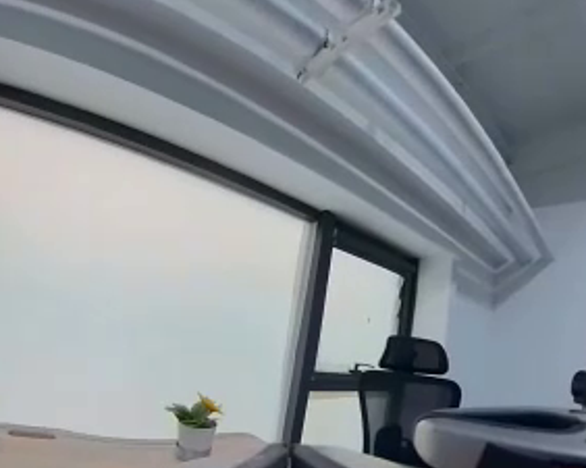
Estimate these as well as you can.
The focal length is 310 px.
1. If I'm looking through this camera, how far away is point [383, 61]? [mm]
1026 millimetres or so.
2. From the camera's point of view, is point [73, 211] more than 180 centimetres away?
no
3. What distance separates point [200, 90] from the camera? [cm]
I'd estimate 106.1 centimetres.
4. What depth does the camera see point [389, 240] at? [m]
1.929 metres, roughly.
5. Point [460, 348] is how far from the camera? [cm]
Approximately 203.6 centimetres.
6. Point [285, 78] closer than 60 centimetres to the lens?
no
